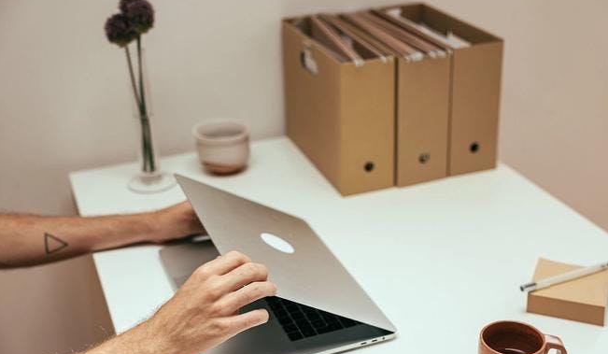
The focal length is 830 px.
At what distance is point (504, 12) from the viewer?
2107 mm

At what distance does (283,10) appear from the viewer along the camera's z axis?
1891 mm

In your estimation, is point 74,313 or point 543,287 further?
point 74,313

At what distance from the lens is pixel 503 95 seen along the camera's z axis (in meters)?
2.19

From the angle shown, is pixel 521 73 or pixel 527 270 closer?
pixel 527 270

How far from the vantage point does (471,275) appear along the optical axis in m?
1.38

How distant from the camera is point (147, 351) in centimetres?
113

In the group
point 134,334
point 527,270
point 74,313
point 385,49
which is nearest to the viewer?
point 134,334

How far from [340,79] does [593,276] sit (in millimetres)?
590

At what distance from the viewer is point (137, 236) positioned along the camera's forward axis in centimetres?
153

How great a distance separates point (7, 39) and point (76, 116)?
8.5 inches

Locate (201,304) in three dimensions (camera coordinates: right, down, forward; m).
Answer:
(-0.14, 0.18, 1.14)

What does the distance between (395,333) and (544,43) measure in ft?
3.99

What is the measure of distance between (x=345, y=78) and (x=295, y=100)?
31 cm

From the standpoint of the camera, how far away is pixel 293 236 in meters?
1.42

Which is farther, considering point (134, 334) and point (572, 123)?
point (572, 123)

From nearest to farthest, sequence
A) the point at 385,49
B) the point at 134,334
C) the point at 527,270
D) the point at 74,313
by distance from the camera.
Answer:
the point at 134,334 → the point at 527,270 → the point at 385,49 → the point at 74,313

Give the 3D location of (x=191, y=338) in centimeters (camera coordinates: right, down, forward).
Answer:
(-15, 22, 113)

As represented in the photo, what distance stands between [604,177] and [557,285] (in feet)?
4.13

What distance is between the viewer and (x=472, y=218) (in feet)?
5.18

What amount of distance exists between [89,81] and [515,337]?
1.12 m

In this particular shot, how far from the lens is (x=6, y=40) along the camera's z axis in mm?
1731

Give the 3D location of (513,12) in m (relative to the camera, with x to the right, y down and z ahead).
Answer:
(0.53, -0.42, 2.12)
